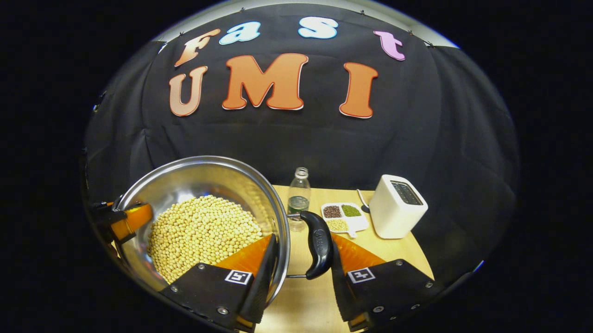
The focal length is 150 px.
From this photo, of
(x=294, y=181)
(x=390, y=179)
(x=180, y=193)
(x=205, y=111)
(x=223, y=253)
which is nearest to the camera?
(x=223, y=253)

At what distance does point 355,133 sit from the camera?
2.008ft

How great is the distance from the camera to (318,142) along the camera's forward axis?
0.64 m

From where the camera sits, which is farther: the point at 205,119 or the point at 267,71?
the point at 205,119

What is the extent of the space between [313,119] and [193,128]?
58.5cm

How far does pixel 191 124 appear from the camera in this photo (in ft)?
1.86

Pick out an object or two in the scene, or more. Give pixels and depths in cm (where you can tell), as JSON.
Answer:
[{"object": "black loop handle", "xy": [317, 242], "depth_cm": 10.9}, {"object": "clear plastic bottle", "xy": [299, 196]}, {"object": "shiny steel pot", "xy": [203, 208], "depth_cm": 18.8}]

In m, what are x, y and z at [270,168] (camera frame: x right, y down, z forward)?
(-0.126, -0.010, 0.703)

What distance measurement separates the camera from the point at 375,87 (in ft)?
1.61

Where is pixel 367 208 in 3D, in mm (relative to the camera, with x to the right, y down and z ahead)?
(279, 174, 530)

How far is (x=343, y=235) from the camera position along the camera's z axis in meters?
0.41

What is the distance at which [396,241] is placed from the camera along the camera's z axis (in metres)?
0.36

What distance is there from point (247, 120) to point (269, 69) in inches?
10.71

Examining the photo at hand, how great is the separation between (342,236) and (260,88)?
0.69 m

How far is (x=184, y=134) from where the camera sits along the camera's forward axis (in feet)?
1.95

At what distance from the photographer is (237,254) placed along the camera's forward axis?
3.53 inches

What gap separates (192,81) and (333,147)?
2.586 ft

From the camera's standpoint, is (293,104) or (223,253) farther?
(293,104)
